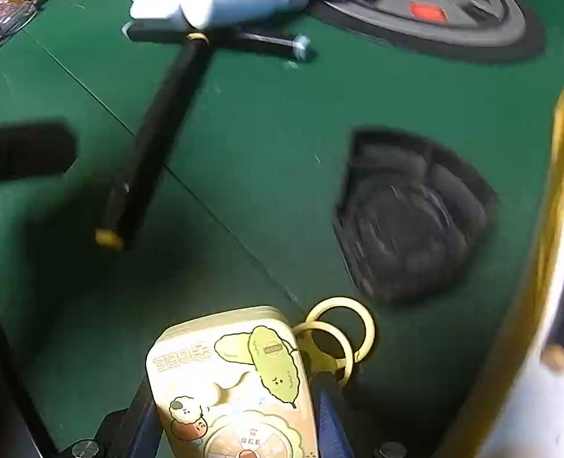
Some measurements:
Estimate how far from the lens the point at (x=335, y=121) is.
0.171 m
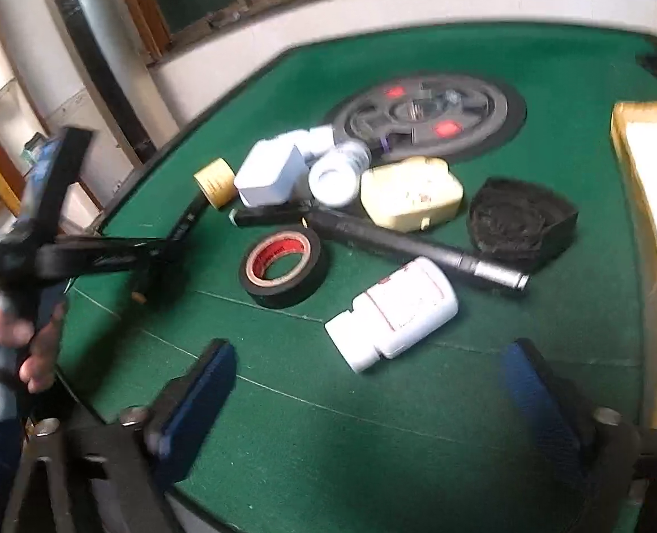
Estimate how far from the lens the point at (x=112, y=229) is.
0.394 m
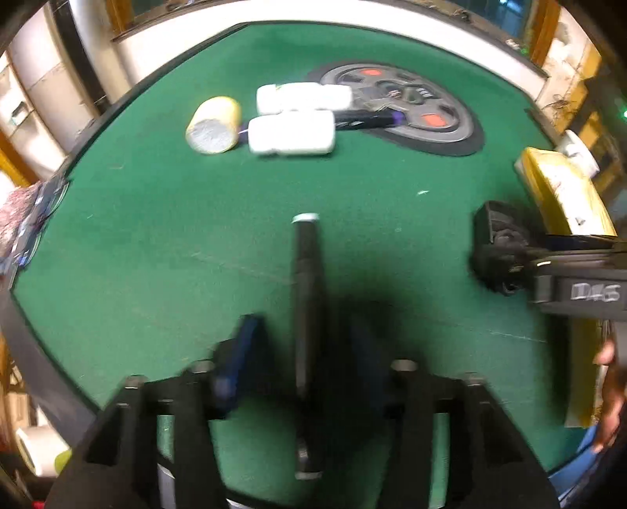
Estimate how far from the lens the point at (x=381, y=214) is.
0.153 m
